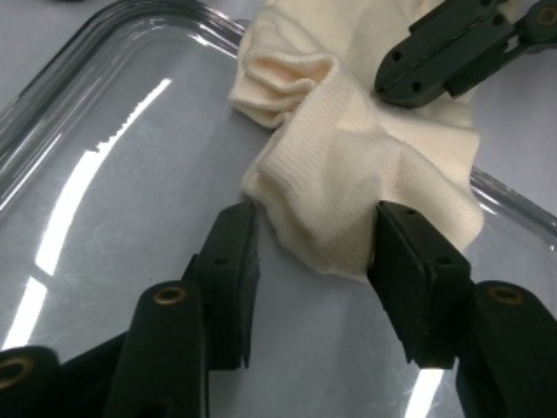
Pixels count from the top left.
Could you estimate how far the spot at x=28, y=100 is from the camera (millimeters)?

106mm

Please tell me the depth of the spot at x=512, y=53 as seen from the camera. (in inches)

4in

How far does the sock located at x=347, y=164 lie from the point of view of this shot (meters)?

0.09m

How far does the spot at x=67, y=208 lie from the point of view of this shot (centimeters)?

10cm

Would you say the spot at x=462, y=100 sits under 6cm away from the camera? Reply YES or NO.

NO

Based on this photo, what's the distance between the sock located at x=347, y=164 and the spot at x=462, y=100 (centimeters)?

6cm

